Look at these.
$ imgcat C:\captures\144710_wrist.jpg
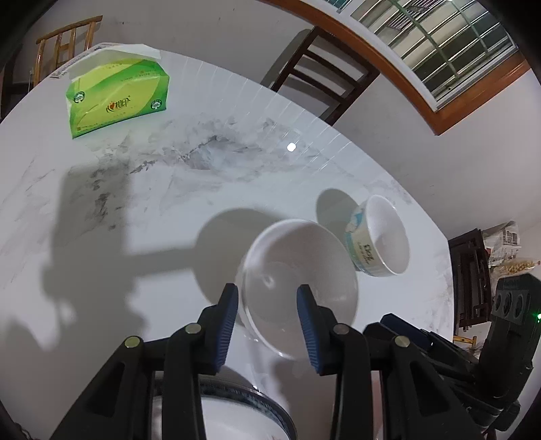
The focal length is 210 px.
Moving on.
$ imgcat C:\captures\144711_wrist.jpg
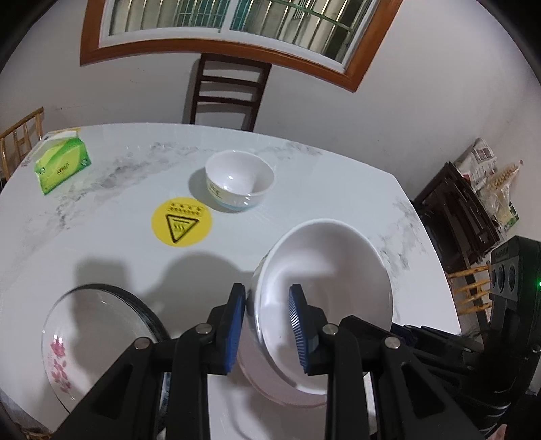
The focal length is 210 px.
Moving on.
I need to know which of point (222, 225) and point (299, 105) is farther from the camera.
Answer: Point (299, 105)
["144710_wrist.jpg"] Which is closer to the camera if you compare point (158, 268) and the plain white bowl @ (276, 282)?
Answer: Point (158, 268)
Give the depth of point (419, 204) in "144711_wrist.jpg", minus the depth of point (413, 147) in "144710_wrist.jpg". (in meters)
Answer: 0.929 m
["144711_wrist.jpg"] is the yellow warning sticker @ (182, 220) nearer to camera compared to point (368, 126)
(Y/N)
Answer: Y
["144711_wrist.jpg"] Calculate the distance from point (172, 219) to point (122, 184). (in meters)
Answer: 0.139 m
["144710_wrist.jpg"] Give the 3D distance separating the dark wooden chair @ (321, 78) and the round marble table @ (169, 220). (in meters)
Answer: 0.917 m
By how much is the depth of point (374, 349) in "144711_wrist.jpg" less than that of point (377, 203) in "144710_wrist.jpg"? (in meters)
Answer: 0.200 m
